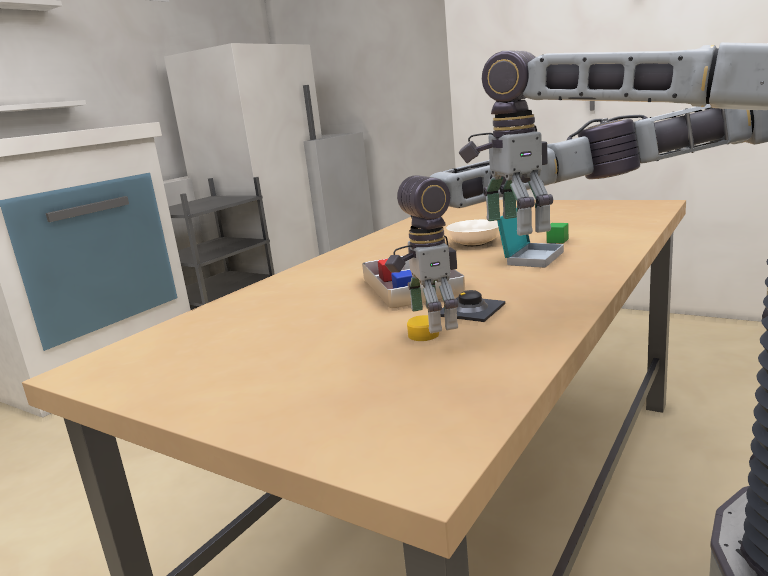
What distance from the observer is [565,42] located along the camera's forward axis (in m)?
2.992

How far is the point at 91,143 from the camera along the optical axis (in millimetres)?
2772

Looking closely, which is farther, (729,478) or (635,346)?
(635,346)

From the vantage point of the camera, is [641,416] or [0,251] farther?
[0,251]

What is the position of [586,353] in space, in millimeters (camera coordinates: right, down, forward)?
(367, 119, 1084)

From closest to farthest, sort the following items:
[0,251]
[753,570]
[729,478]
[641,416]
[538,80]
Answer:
[538,80]
[753,570]
[729,478]
[641,416]
[0,251]

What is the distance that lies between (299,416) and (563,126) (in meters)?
2.676

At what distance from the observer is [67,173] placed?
2721mm

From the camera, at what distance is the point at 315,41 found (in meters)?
4.432

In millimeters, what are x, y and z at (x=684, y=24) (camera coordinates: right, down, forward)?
(1355, -1188, 2699)

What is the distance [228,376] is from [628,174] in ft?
8.475

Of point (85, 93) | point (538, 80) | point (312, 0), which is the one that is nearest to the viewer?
point (538, 80)

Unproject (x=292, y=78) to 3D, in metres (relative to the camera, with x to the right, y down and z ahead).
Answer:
(-0.584, -1.338, 3.821)

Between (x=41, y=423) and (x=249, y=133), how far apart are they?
6.252 feet

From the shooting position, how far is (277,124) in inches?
147.36

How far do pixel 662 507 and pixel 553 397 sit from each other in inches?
42.87

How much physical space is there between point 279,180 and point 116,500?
2.812 meters

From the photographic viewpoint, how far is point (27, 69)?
10.487 feet

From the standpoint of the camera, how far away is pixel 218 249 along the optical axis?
11.622 ft

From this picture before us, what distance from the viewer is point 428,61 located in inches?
157.50

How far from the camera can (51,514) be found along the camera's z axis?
79.57 inches

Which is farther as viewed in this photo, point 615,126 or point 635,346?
point 635,346

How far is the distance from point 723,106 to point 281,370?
779mm
